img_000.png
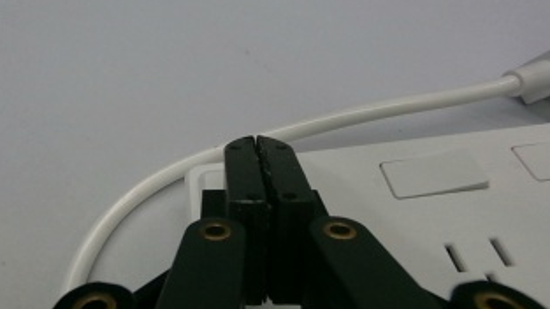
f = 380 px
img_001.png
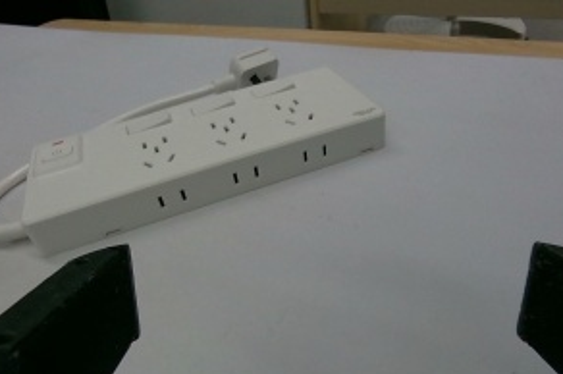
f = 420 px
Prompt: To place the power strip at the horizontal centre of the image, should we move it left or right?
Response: right

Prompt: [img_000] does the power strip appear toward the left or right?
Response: right

